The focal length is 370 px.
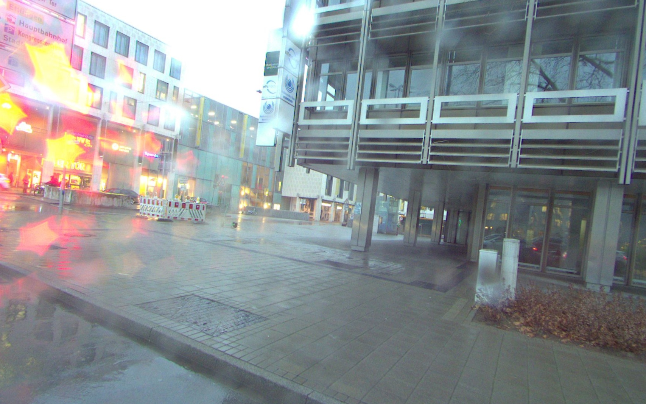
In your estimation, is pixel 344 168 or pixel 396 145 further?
pixel 344 168

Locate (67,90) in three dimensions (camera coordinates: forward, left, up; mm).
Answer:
(10549, 7175, 3018)

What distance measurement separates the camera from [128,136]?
50923 mm

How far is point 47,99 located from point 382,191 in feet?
125

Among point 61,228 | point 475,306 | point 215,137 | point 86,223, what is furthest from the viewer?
point 215,137

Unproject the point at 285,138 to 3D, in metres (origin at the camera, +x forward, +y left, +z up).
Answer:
(16.67, 1.65, 2.71)

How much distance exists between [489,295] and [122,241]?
9296 mm

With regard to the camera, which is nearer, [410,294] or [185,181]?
[410,294]

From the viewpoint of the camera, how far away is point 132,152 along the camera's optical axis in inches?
2037

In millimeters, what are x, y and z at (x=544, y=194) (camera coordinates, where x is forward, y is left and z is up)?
(14164, -8310, 280)

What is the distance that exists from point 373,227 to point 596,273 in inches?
278

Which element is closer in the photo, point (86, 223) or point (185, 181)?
point (86, 223)

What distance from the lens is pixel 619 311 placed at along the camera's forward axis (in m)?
6.55

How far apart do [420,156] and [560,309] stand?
7719 millimetres

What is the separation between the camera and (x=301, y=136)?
46.0 ft

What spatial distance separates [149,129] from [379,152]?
149ft

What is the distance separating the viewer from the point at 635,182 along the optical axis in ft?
35.4

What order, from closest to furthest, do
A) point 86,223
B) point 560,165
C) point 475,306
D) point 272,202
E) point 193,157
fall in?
point 475,306 < point 560,165 < point 86,223 < point 193,157 < point 272,202

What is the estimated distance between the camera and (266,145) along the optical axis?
662 inches

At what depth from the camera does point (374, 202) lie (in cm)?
1444

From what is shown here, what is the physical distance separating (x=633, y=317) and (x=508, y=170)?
21.3 feet

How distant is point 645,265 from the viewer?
25.8m

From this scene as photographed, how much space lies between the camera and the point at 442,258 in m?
14.8
